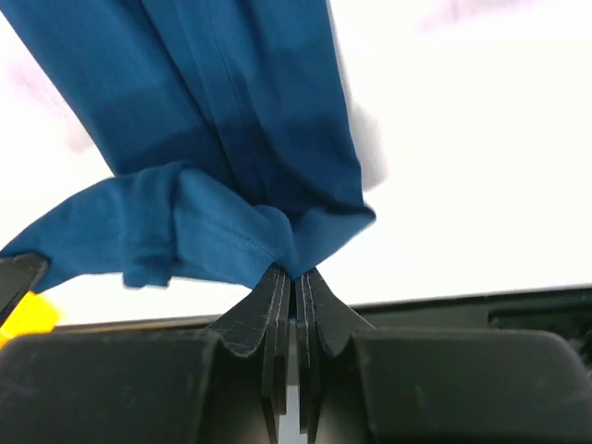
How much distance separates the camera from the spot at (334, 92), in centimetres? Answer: 23 centimetres
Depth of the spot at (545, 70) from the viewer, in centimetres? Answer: 20 centimetres
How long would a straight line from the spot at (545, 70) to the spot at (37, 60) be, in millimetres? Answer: 327 millimetres
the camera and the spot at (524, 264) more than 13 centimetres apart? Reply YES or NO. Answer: YES
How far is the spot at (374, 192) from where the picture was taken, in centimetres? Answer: 28 centimetres
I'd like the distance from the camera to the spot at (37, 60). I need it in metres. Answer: 0.25 metres
